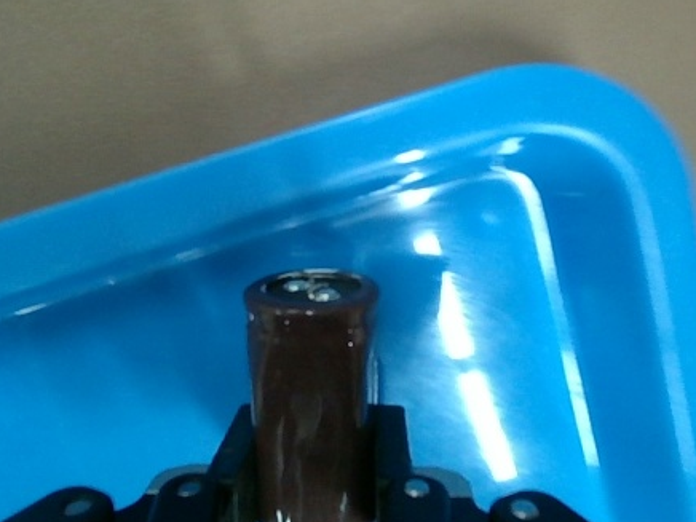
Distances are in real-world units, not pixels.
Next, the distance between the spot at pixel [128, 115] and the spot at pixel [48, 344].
~60mm
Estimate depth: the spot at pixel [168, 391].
~160mm
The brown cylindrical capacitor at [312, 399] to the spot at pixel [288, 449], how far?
~12mm
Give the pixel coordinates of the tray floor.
[546, 321]
